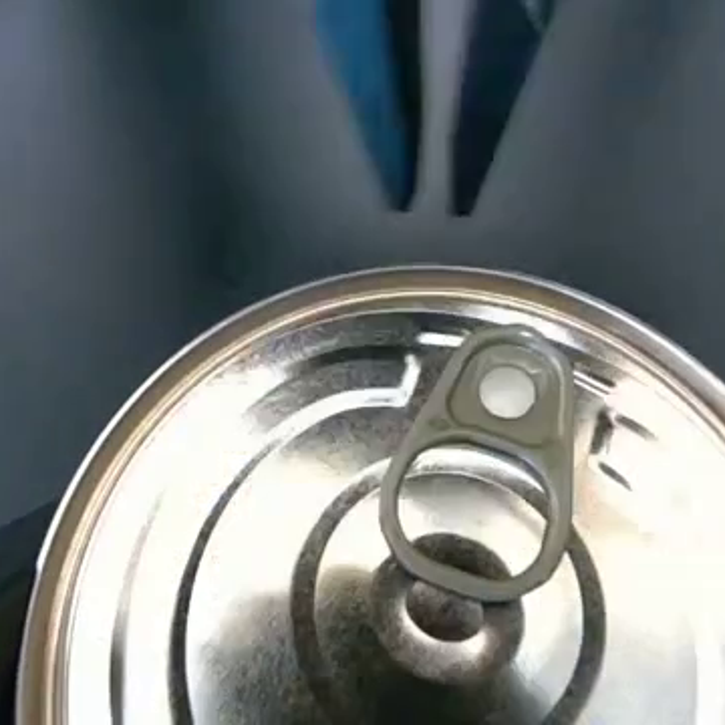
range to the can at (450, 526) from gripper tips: 35 mm.
